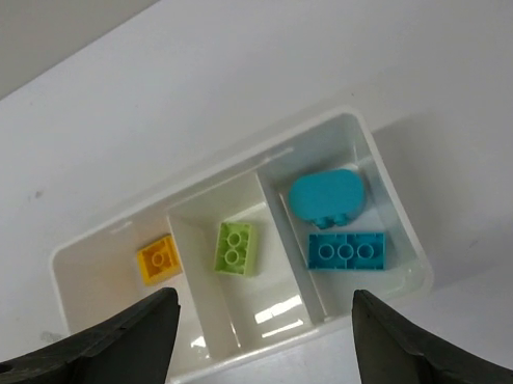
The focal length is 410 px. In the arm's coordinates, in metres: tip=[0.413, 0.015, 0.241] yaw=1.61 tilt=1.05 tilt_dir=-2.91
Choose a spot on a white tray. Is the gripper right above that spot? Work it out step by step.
White tray: at (236, 319)
Going straight down, the gripper lands at: (354, 303)
Offset right in the image ≈ -0.109 m
Offset up in the image ≈ -0.015 m
Image right, in the arm's axes = (cos(yaw), sin(yaw)) = (cos(1.61), sin(1.61)) = (-0.039, 0.999)
Image up, in the arm's axes = (-sin(yaw), cos(yaw)) = (-0.999, -0.039)
Move = offset right × image right + offset up × image up = -0.109 × (-0.039, 0.999) + (-0.015) × (-0.999, -0.039) = (0.019, -0.108) m
Target = tip + move = (0.413, 0.015) + (0.019, -0.108) = (0.432, -0.093) m
Length of the move = √(0.019² + (-0.108)²) = 0.110 m
Lined up (within 0.02 m)? 0.110 ≥ 0.02, so no
